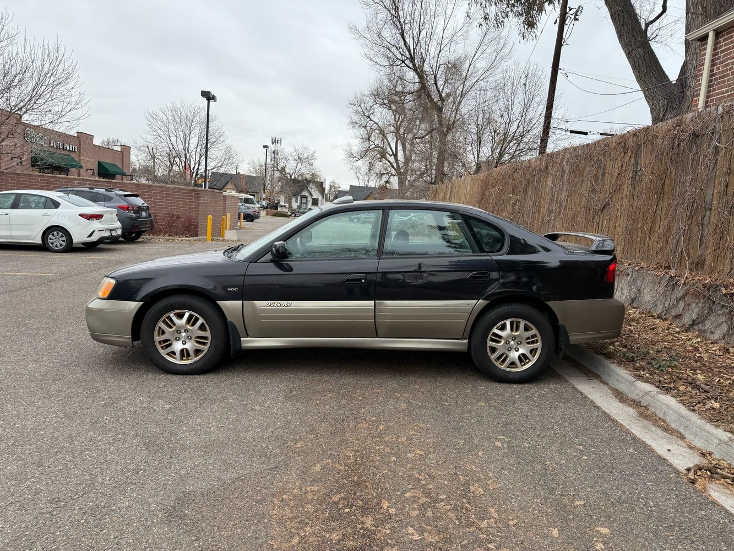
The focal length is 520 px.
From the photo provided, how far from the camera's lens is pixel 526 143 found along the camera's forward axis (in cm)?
2648

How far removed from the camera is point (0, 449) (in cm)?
311

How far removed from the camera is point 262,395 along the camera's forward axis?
13.6 ft

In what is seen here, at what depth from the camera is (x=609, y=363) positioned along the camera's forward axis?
4.84m

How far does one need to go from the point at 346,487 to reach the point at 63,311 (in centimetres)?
558

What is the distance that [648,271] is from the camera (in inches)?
257

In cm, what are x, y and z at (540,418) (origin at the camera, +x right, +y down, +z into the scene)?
(129, 107, 385)

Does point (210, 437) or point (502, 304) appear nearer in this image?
point (210, 437)

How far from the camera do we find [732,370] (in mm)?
4590

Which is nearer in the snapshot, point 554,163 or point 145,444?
point 145,444

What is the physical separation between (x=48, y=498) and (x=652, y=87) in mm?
13974

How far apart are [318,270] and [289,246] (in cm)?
38

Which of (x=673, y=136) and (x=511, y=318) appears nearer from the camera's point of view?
(x=511, y=318)

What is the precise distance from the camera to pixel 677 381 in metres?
4.38

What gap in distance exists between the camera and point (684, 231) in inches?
243

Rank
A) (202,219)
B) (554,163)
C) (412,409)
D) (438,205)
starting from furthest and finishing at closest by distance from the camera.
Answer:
(202,219), (554,163), (438,205), (412,409)

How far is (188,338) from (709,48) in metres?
9.75

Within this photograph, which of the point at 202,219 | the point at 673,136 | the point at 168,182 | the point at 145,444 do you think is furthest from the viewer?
the point at 168,182

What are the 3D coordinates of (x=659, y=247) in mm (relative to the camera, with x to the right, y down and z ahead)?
(3738, -355, 6594)

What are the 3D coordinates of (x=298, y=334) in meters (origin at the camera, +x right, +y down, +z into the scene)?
(-0.60, 0.52, 4.51)

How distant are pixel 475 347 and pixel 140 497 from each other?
9.36 feet

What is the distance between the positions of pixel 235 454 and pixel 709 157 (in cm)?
597

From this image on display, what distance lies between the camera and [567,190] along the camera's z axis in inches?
365
